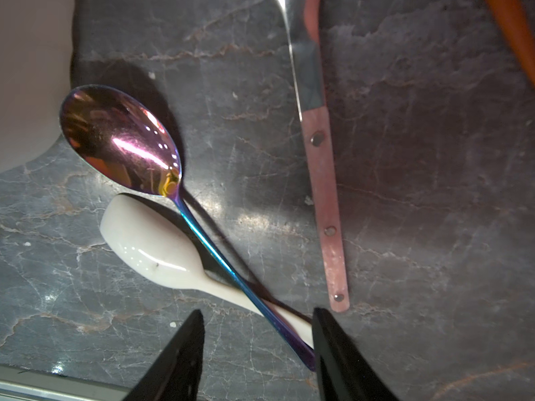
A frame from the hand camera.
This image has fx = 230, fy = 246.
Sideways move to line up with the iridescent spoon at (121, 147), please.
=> I'd say 6.7 centimeters to the left.
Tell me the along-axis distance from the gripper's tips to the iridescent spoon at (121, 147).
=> Approx. 4.4 centimeters.
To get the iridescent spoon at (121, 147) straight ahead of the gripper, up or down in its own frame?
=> It's up.
